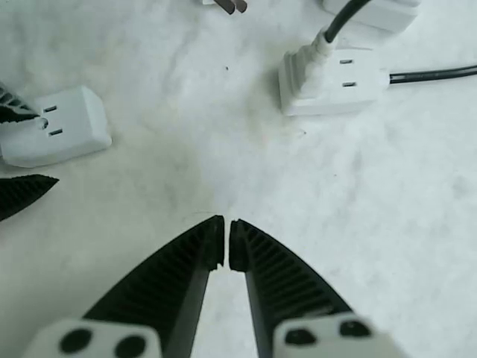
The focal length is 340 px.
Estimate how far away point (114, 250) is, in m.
0.175
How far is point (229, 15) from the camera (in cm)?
18.8
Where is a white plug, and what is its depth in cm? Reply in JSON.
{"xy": [311, 87], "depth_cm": 16.4}
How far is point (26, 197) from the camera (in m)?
0.161
